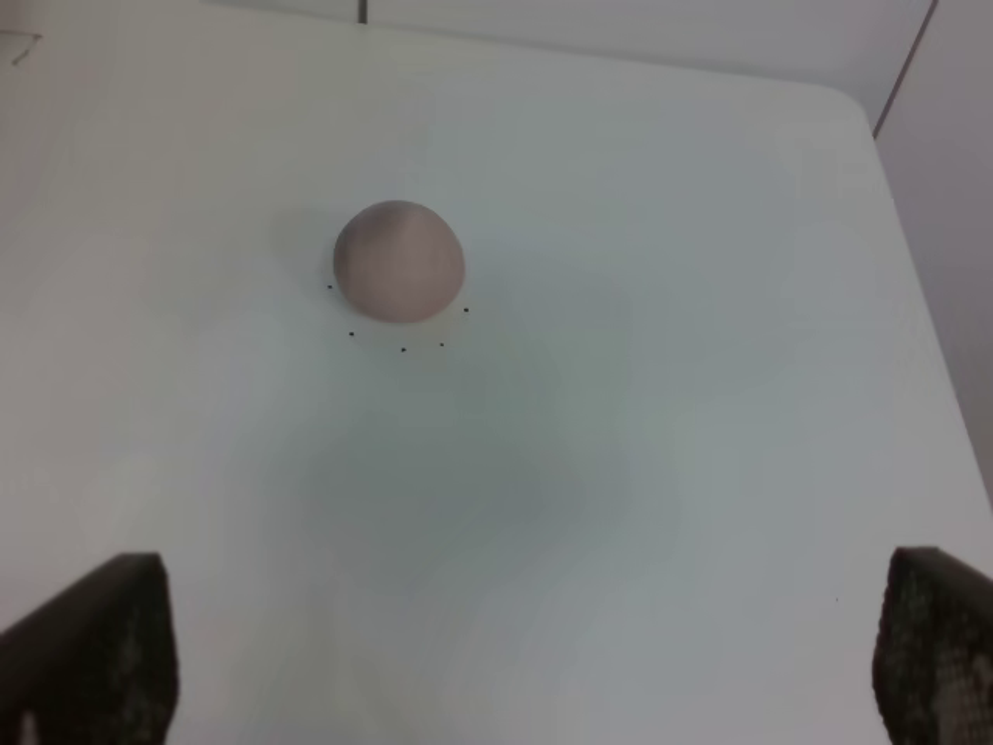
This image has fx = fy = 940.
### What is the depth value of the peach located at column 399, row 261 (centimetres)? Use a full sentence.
In this image, the depth of the peach located at column 399, row 261 is roughly 43.3 cm.

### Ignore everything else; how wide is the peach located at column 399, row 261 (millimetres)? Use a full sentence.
The peach located at column 399, row 261 measures 63 mm across.

